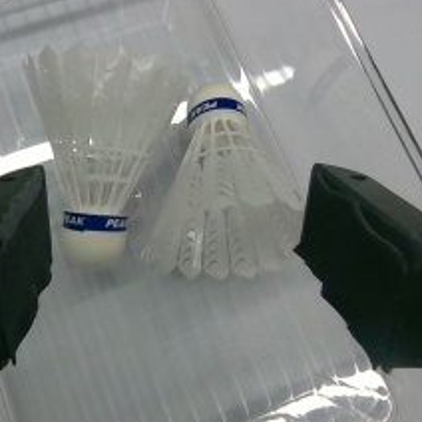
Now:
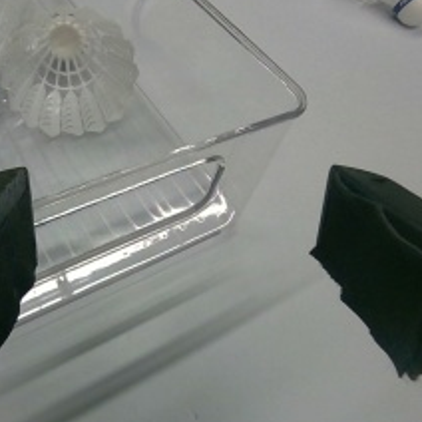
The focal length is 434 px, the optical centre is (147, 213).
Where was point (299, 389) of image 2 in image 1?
out of view
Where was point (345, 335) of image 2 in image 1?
out of view
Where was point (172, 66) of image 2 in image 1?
[343, 145]
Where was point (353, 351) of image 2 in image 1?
out of view
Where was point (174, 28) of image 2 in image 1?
[353, 69]
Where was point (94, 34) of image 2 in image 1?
[264, 153]
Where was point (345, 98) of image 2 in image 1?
out of view
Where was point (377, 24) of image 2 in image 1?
out of view
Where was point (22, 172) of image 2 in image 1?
on the gripper
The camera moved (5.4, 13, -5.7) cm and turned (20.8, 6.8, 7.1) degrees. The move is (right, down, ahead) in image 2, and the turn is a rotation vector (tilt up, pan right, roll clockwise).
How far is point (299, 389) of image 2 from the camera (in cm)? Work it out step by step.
Match in image 1: out of view, so can't triangulate
Estimated depth ≈ 17.1 cm
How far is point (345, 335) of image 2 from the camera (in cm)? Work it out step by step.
Match in image 1: out of view, so can't triangulate
Estimated depth ≈ 18.6 cm
